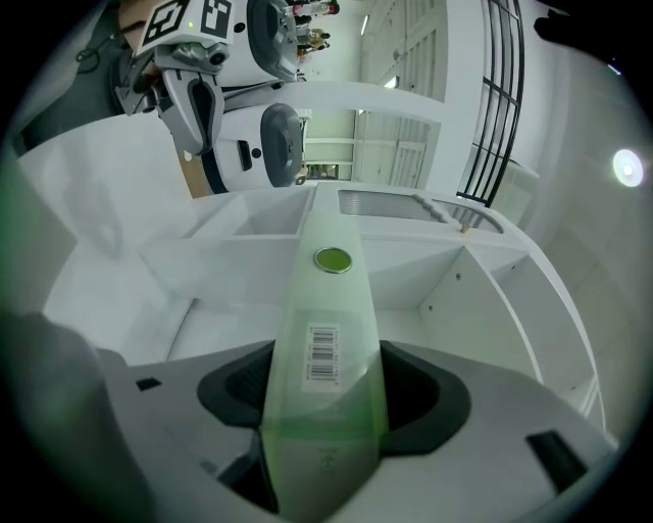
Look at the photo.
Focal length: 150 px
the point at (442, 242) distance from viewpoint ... 249mm
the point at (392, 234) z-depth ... 245mm
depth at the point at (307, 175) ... 5190mm
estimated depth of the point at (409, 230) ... 255mm
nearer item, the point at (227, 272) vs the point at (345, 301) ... The point at (345, 301)
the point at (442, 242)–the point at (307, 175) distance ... 5972mm
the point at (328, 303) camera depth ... 103mm
